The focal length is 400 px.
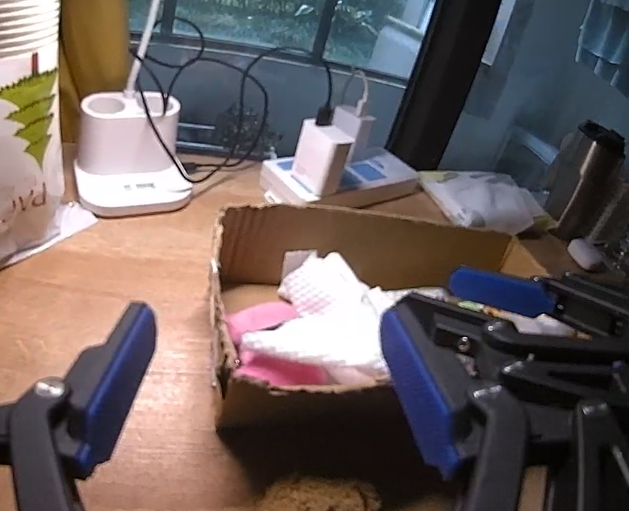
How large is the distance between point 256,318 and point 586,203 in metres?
0.509

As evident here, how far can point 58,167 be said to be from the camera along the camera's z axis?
9.17 inches

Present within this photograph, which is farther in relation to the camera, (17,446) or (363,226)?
(363,226)

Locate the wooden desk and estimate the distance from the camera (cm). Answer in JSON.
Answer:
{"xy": [39, 297], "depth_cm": 21.6}

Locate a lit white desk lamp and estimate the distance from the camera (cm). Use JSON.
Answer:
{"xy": [131, 152], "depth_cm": 31.0}

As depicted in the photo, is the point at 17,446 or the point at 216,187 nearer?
the point at 17,446

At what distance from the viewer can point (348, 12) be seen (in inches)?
18.31

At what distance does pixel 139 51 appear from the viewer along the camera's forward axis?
282mm

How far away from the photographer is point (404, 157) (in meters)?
0.593

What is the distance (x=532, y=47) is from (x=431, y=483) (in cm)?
229.4

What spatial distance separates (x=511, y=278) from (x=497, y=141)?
2279mm

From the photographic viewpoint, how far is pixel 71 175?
0.313m

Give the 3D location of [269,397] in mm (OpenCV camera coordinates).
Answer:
(-18, 63, 167)

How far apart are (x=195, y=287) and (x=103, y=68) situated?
218 mm

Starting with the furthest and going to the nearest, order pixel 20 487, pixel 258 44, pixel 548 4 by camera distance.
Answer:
pixel 548 4, pixel 258 44, pixel 20 487

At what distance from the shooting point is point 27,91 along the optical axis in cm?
16.9

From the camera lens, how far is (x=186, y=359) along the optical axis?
0.228 metres

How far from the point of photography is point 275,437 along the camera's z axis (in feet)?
0.680

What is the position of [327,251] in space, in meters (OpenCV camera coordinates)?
(0.009, -0.003, 0.285)
